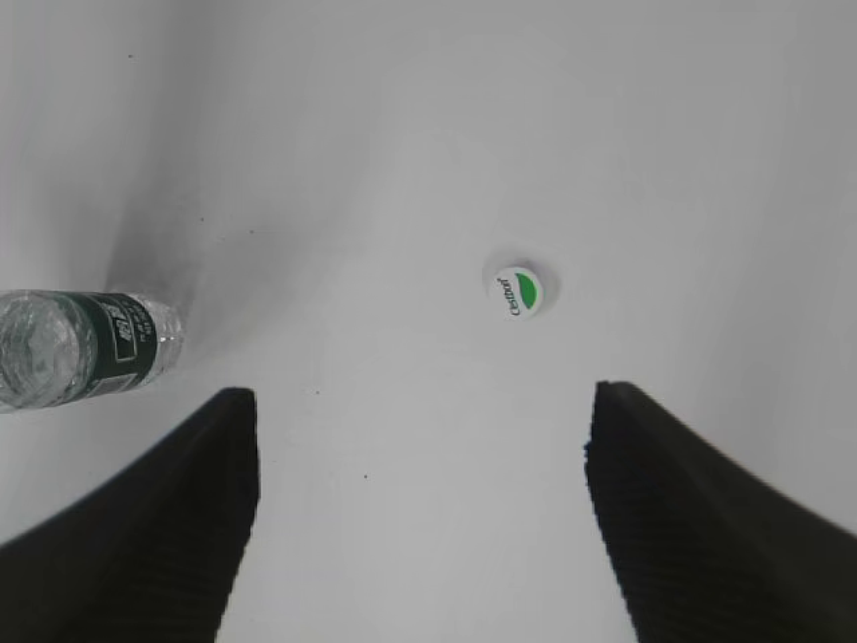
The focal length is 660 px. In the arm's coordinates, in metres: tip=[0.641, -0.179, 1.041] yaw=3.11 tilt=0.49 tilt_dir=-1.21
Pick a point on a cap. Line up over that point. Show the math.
Cap: pixel (518, 290)
Where the gripper would land: (506, 349)
Error right in the picture ≈ 0.008 m
Error up in the picture ≈ 0.035 m
Picture right, in the arm's axes = (cos(yaw), sin(yaw)) = (cos(3.11), sin(3.11)) = (-1.000, 0.032)
Picture up, in the arm's axes = (-sin(yaw), cos(yaw)) = (-0.032, -1.000)
Move = error right · picture right + error up · picture up = 0.008 · (-1.000, 0.032) + 0.035 · (-0.032, -1.000) = (-0.009, -0.035) m
New position = tip + move = (0.641, -0.179) + (-0.009, -0.035) = (0.632, -0.214) m
Length of the move = √((-0.009)² + (-0.035)²) = 0.036 m
Lined up before the move (within 0.02 m)? 0.036 ≥ 0.02, so no
